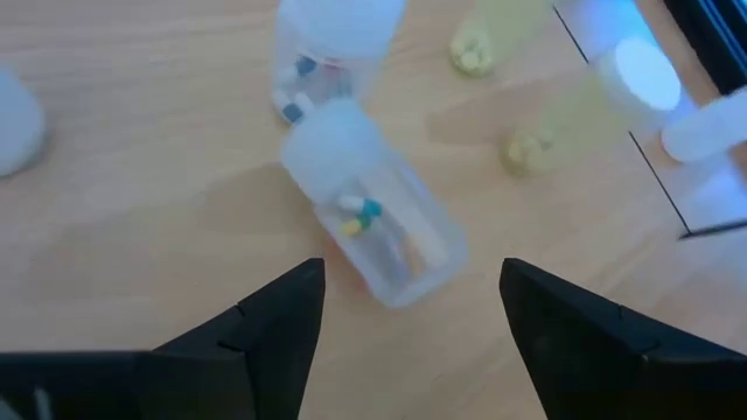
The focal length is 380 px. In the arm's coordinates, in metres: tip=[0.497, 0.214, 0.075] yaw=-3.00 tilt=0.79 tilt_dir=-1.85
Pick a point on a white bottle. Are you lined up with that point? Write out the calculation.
White bottle: pixel (709, 132)
Where the gripper would land, going straight down: (377, 292)
Offset right in the image ≈ 0.250 m
Offset up in the image ≈ 0.123 m
Image right, in the arm's axes = (cos(yaw), sin(yaw)) = (cos(-3.00), sin(-3.00)) = (-0.990, -0.141)
Image up, in the arm's axes = (-sin(yaw), cos(yaw)) = (0.141, -0.990)
Move = offset right * image right + offset up * image up = 0.250 * (-0.990, -0.141) + 0.123 * (0.141, -0.990) = (-0.230, -0.157) m
Goal = tip + move = (0.497, 0.214) + (-0.230, -0.157) = (0.267, 0.057) m
Distance to move = sqrt((-0.230)^2 + (-0.157)^2) = 0.278 m
Lined up (within 0.02 m)? 0.278 >= 0.02, so no
